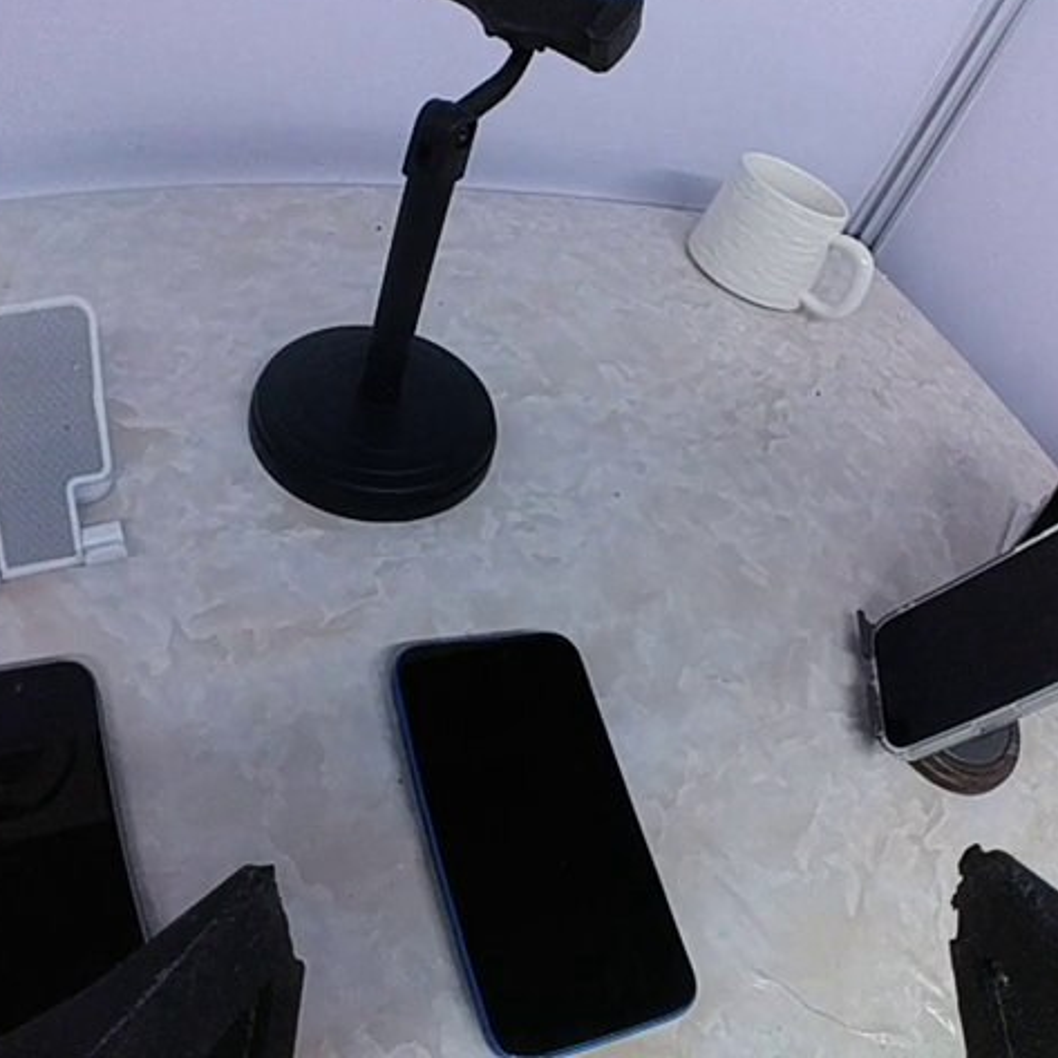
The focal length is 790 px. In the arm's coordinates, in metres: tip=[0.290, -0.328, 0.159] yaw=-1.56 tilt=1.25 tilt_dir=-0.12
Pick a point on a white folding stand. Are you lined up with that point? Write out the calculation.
White folding stand: pixel (25, 432)
Where the gripper would land, going straight down: (432, 1029)
Gap right in the picture: about -0.178 m
Gap up in the picture: about 0.151 m
Picture right, in the arm's axes = (cos(yaw), sin(yaw)) = (cos(-1.56), sin(-1.56)) = (0.011, -1.000)
Picture up, in the arm's axes = (-sin(yaw), cos(yaw)) = (1.000, 0.011)
Move = gap right * picture right + gap up * picture up = -0.178 * (0.011, -1.000) + 0.151 * (1.000, 0.011) = (0.149, 0.180) m
Goal = tip + move = (0.290, -0.328) + (0.149, 0.180) = (0.439, -0.148) m
Distance to move = sqrt(0.149^2 + 0.180^2) = 0.234 m
Lined up (within 0.02 m)? 0.234 >= 0.02, so no
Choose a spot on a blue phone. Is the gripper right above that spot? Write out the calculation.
Blue phone: pixel (537, 835)
Where the gripper would land, going straight down: (432, 1029)
Gap right in the picture: about 0.029 m
Gap up in the picture: about 0.067 m
Picture right, in the arm's axes = (cos(yaw), sin(yaw)) = (cos(-1.56), sin(-1.56)) = (0.011, -1.000)
Picture up, in the arm's axes = (-sin(yaw), cos(yaw)) = (1.000, 0.011)
Move = gap right * picture right + gap up * picture up = 0.029 * (0.011, -1.000) + 0.067 * (1.000, 0.011) = (0.067, -0.028) m
Goal = tip + move = (0.290, -0.328) + (0.067, -0.028) = (0.357, -0.356) m
Distance to move = sqrt(0.067^2 + (-0.028)^2) = 0.073 m
Lined up (within 0.02 m)? 0.073 >= 0.02, so no
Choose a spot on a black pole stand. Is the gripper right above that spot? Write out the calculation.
Black pole stand: pixel (374, 419)
Where the gripper would land, going straight down: (432, 1029)
Gap right in the picture: about -0.057 m
Gap up in the picture: about 0.226 m
Picture right, in the arm's axes = (cos(yaw), sin(yaw)) = (cos(-1.56), sin(-1.56)) = (0.011, -1.000)
Picture up, in the arm's axes = (-sin(yaw), cos(yaw)) = (1.000, 0.011)
Move = gap right * picture right + gap up * picture up = -0.057 * (0.011, -1.000) + 0.226 * (1.000, 0.011) = (0.225, 0.059) m
Goal = tip + move = (0.290, -0.328) + (0.225, 0.059) = (0.515, -0.269) m
Distance to move = sqrt(0.225^2 + 0.059^2) = 0.233 m
Lined up (within 0.02 m)? 0.233 >= 0.02, so no
